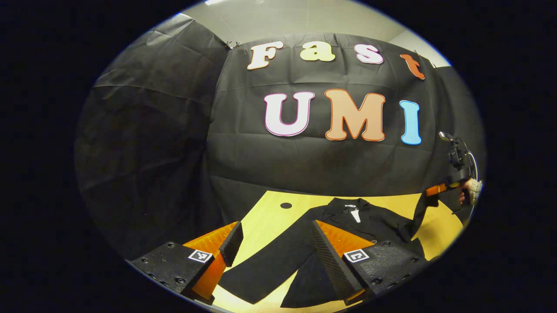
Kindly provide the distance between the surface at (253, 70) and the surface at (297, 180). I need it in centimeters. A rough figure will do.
~90 centimeters
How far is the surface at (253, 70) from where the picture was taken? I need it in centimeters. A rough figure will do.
~78 centimeters
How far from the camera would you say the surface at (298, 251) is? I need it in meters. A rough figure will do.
~0.29 meters
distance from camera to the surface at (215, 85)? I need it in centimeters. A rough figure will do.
~83 centimeters
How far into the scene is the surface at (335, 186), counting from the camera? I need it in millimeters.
~696 millimeters
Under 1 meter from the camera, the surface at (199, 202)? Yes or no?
yes
